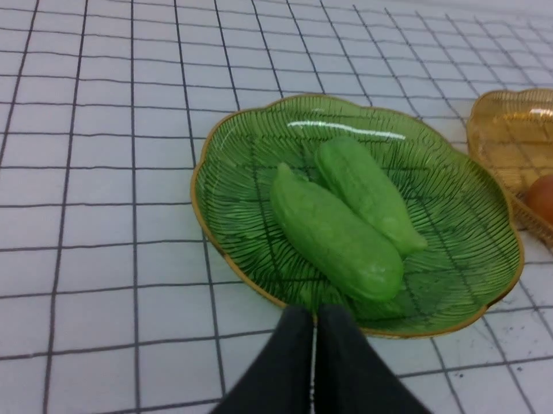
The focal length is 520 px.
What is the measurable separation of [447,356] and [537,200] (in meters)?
0.171

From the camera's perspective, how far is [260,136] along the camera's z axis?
0.445 metres

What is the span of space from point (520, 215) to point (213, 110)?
28.5 cm

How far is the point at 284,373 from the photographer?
8.4cm

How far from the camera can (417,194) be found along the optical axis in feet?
1.479

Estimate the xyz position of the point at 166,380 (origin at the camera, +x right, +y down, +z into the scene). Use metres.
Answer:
(-0.064, 0.101, 0.305)

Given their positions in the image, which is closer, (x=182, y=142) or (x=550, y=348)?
(x=550, y=348)

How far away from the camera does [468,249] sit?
404 mm

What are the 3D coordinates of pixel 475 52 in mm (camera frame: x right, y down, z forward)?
(261, -204, 675)

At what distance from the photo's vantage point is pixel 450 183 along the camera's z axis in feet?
1.467

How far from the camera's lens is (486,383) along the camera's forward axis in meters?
0.334

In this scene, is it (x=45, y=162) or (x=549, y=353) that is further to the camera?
(x=45, y=162)

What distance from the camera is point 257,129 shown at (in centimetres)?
44.3

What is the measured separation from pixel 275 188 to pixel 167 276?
9.7 centimetres

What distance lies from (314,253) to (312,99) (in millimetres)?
166

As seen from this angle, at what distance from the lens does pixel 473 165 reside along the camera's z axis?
438mm

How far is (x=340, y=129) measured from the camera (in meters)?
0.466

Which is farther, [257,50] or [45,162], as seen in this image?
[257,50]

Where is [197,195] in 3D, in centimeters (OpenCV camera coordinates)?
(-5.4, -0.8, 36.1)

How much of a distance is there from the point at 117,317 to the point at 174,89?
250 mm

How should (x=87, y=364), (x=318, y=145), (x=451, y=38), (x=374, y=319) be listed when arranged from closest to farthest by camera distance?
(x=87, y=364) → (x=374, y=319) → (x=318, y=145) → (x=451, y=38)

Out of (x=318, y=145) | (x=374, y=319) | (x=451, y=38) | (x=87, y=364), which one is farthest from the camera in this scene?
(x=451, y=38)

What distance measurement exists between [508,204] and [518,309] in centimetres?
8.2
